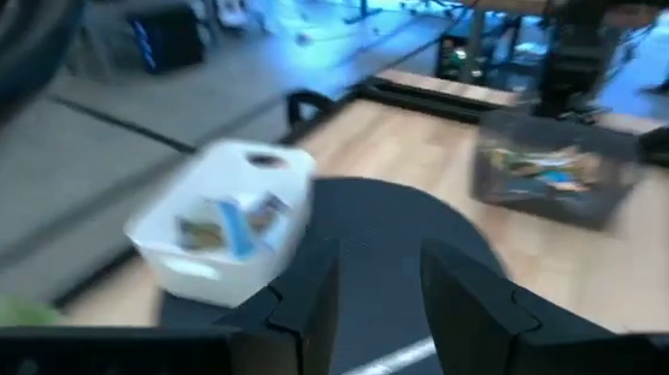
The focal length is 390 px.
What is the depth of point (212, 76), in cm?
326.9
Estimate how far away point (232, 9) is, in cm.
415.0
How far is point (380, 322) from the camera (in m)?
0.389
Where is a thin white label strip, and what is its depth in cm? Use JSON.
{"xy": [372, 371], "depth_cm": 34.7}
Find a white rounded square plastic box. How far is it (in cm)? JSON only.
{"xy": [217, 279], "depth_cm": 37.1}
